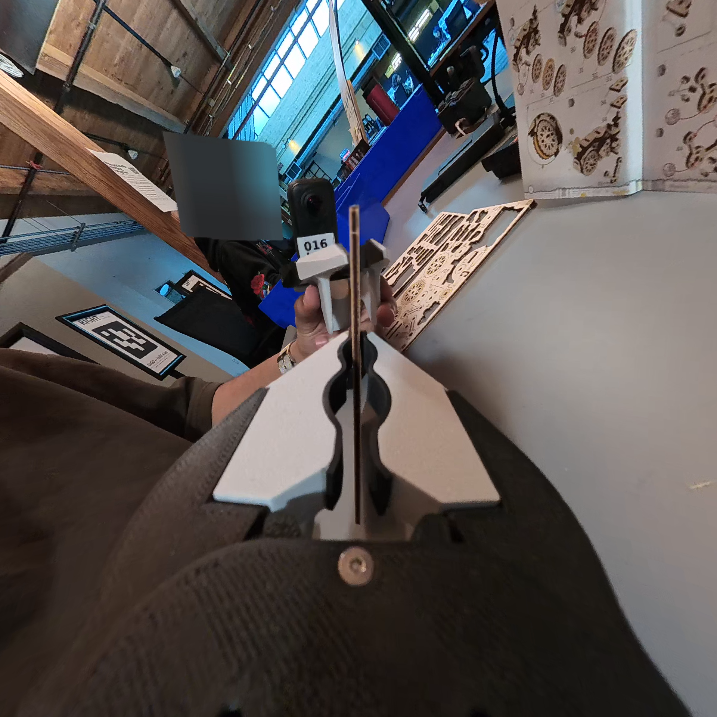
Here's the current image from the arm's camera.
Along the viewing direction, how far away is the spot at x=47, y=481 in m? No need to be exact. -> 0.3 m.
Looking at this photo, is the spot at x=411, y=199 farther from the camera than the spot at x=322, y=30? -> Nope.
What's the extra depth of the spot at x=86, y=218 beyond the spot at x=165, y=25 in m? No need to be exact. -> 0.8 m.
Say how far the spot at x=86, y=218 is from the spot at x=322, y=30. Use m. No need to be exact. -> 4.8 m.
